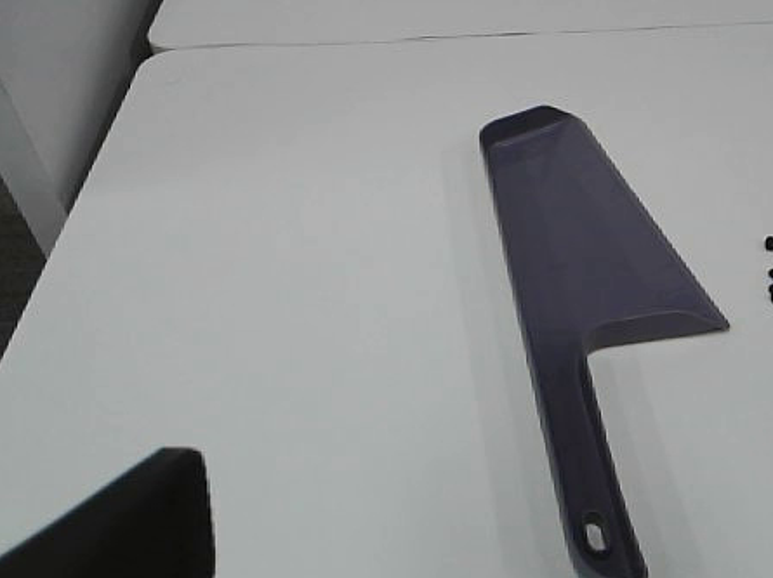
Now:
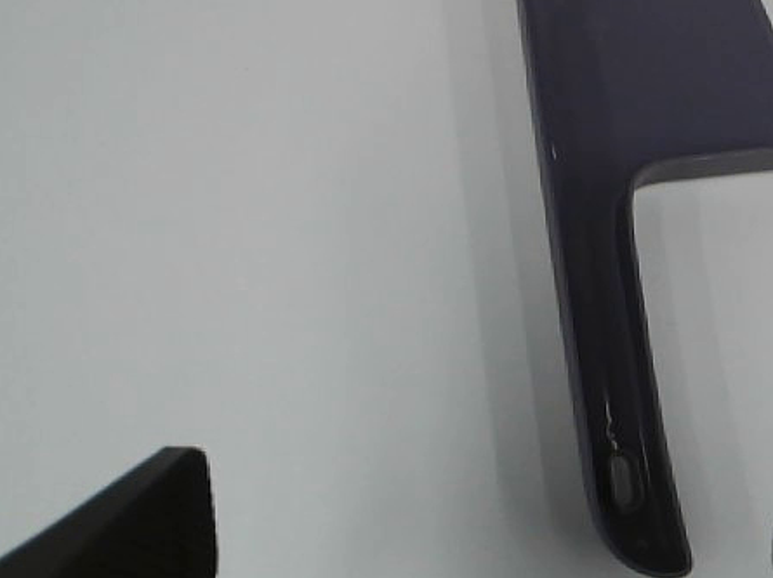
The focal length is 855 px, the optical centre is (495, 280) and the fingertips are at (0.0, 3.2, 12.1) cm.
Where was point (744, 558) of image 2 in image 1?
out of view
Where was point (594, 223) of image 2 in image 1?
[562, 370]
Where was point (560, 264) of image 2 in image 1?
[539, 397]
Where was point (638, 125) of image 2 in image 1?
[589, 312]
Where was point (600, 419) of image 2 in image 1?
[574, 492]
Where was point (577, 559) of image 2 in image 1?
out of view
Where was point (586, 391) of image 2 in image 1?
[562, 475]
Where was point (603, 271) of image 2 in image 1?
[571, 399]
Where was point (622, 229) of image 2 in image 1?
[583, 372]
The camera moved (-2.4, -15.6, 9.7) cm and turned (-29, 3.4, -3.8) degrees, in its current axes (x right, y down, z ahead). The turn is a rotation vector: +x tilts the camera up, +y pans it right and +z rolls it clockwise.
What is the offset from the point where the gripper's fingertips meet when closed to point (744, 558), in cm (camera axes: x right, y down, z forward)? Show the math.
Same point in image 1: out of view, so can't triangulate
Estimated depth ≈ 30.1 cm
Right of the camera = (x − centre x) × depth ÷ focal length = (744 − 495) × 30.1 ÷ 855 = 8.8 cm
Down from the camera = (y − centre y) × depth ÷ focal length = (558 − 280) × 30.1 ÷ 855 = 9.8 cm
Offset = (right, down, depth) − fingertips = (8.8, 9.8, 30.1) − (0.0, 3.2, 12.1) = (8.8, 6.6, 18.0) cm
Would the fingertips close on that exact spot? no
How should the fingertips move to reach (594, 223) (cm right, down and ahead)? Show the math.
Same point in image 1: (562, 370)
Lens distortion: small
Without the rotation = (562, 370) rotated by (29, -3.4, 3.8) degrees = (522, -79)
Parallax in y = -79 − 223 = -302 px
Pixels from centre = -79 − 280 = -359 px
Depth = (focal length × move down − pixels from centre × move ahead) ÷ parallax = (855 × (-15.6) − (-359) × 9.7) ÷ (-302) = (-13338 − (-3482.3)) ÷ (-302) = -9855.7 ÷ (-302) = 32.6 cm
Right of the camera = (x − centre x) × depth ÷ focal length = (594 − 495) × 32.6 ÷ 855 = 3.8 cm
Down from the camera = (y − centre y) × depth ÷ focal length = (223 − 280) × 32.6 ÷ 855 = -2.2 cm
Offset = (right, down, depth) − fingertips = (3.8, -2.2, 32.6) − (0.0, 3.2, 12.1) = (3.8, -5.4, 20.5) cm
Would the fingertips close on that exact spot? no
